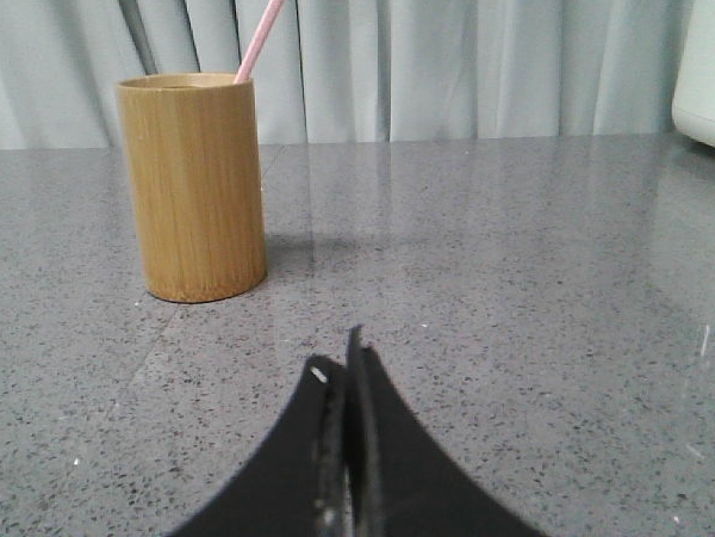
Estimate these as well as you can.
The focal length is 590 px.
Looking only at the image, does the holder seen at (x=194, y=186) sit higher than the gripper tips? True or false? True.
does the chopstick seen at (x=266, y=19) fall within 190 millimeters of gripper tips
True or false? False.
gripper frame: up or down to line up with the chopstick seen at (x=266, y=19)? Up.
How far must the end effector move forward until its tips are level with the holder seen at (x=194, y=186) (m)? 0.229 meters.
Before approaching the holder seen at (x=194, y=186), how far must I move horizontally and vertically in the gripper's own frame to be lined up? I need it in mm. Left 84 millimeters, down 21 millimeters.
